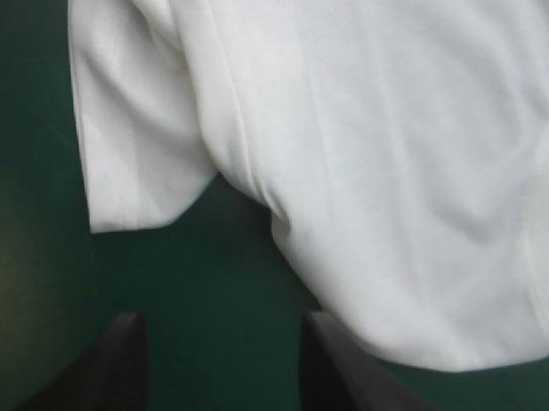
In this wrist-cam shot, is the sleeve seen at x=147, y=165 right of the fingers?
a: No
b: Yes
a
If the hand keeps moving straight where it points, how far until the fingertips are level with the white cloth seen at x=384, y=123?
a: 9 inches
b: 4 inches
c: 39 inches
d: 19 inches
b
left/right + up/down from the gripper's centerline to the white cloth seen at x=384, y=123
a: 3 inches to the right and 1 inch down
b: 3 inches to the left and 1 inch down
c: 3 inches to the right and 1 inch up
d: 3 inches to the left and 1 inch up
c
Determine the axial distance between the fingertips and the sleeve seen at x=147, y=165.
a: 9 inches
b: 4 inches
b
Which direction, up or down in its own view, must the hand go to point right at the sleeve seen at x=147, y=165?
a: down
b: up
b
